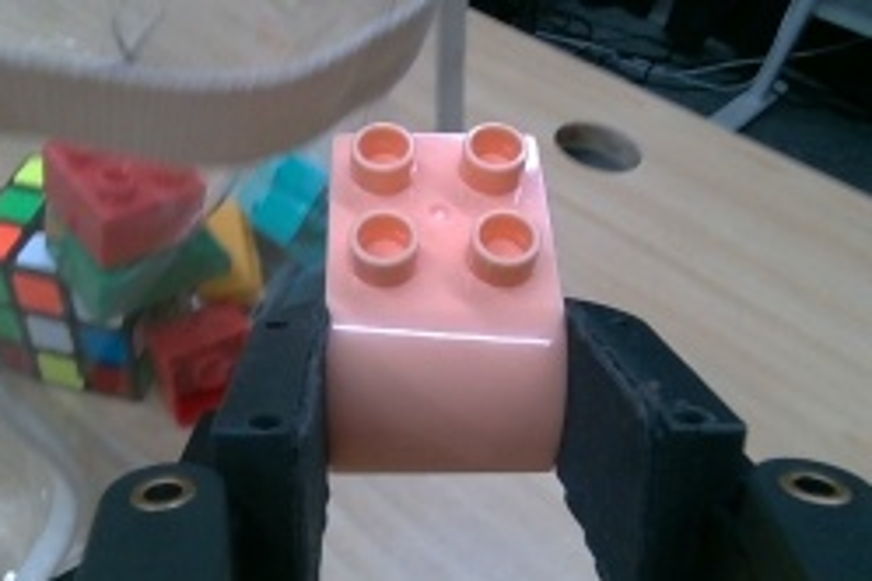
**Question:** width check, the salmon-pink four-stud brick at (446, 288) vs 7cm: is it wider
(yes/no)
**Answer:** No.

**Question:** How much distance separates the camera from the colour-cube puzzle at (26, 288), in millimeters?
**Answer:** 233mm.

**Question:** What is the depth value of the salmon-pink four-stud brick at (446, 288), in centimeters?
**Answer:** 8.8cm.

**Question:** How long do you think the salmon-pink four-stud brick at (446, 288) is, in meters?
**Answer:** 0.043m.

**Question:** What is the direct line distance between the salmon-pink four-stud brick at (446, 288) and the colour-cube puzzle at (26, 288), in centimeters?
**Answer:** 18.6cm.

